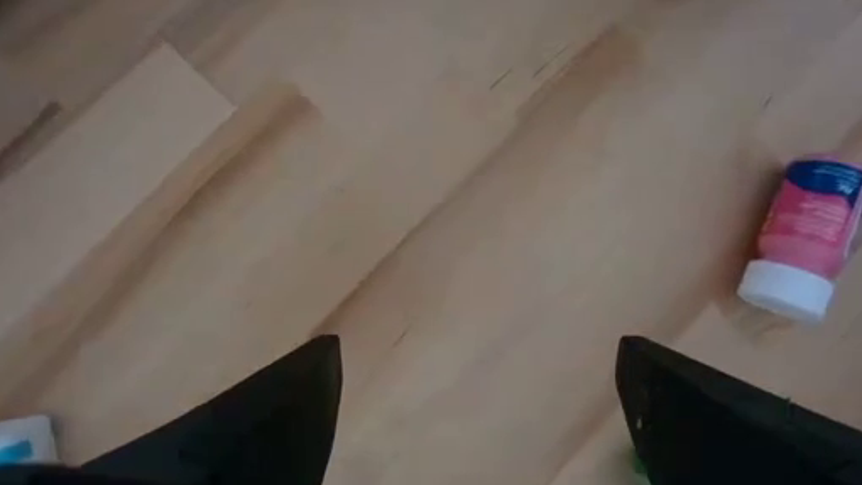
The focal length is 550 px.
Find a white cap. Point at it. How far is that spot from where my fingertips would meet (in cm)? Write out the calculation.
Where the fingertips would meet: at (487, 364), depth: about 11.0 cm
White cap: at (791, 291), depth: about 25.5 cm
Forward = object depth - fingertip depth = 25.5 - 11.0 = 14.5 cm
Right of the fingertips: about 15.7 cm
Down from the fingertips: about -0.8 cm
Distance = sqrt(forward^2 + right^2 + down^2) = sqrt(14.5^2 + 15.7^2 + (-0.8)^2) = 21.4 cm
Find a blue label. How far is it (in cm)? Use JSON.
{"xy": [817, 176], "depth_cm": 26.0}
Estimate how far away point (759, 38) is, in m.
0.29
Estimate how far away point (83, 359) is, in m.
0.23
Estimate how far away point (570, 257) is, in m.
0.27
